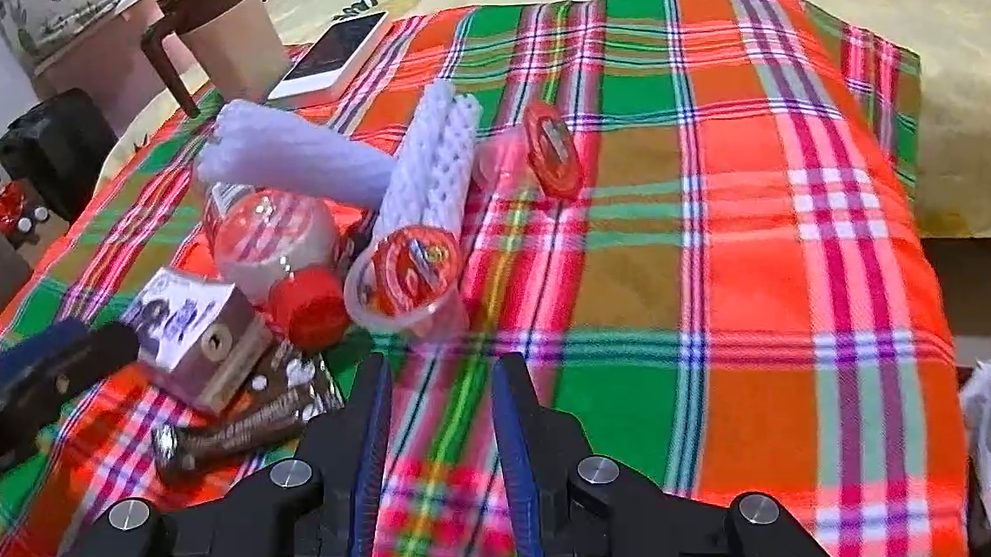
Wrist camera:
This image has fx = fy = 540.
1. Where would the red round lid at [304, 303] land, bottom or top, once the image is given a quarter-turn clockwise?
top
2. If you push the red round lid toward the centre of the photo, on which side of it are you, left or right?
left
